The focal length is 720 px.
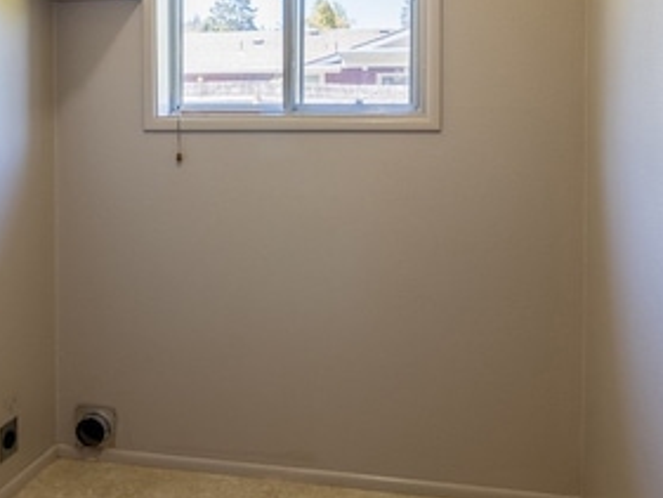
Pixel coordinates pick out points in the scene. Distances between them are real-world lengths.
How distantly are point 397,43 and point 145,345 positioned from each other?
1420mm

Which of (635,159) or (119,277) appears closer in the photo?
(635,159)

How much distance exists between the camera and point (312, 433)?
258 centimetres

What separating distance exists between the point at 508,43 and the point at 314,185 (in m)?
0.79

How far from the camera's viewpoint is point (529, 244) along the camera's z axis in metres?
2.40

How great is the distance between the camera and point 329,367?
255 centimetres

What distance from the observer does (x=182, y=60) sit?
262 centimetres

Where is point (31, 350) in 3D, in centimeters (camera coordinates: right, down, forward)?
(-106, 36, 253)

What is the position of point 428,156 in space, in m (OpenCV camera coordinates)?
(0.32, -0.31, 2.42)

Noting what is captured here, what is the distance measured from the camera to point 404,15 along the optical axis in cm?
249

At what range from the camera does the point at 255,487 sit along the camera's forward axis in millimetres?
2556

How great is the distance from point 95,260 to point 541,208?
159 centimetres

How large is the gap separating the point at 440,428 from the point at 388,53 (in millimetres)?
1311

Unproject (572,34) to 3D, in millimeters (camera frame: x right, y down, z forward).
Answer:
(764, -688, 2296)

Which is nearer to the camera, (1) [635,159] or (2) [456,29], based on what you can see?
(1) [635,159]

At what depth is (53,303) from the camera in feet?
8.72

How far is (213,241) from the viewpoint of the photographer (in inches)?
101

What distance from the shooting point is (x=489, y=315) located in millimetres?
2443

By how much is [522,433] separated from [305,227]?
100 cm

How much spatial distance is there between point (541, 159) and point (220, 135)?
109 cm

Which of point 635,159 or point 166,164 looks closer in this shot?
point 635,159
